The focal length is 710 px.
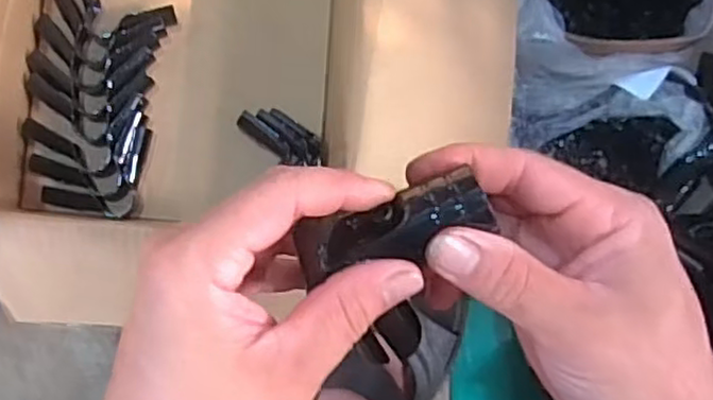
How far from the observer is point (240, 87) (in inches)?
24.27

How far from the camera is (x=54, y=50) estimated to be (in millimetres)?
597

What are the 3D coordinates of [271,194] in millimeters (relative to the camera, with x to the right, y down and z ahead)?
(-32, -2, 261)

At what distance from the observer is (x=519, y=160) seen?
12.14 inches

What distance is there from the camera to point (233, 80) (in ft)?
2.026

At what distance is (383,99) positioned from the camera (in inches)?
20.66

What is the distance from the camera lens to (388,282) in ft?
0.916

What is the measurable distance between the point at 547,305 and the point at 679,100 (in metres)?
0.446

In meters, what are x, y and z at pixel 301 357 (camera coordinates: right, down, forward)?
(-0.021, 0.056, 0.262)

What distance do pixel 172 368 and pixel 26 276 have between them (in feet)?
1.071

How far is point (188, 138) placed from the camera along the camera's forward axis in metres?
0.617

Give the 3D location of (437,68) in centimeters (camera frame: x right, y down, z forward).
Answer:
(5.8, -10.0, 54.3)

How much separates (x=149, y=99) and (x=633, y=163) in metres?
0.441

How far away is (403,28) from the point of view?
53.6 centimetres

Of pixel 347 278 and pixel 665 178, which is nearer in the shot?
pixel 347 278

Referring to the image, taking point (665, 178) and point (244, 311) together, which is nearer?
point (244, 311)

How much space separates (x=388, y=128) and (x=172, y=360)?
0.305 m

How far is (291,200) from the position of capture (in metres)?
0.264

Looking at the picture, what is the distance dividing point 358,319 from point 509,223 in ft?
0.316

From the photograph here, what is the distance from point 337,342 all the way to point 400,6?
33.5 cm
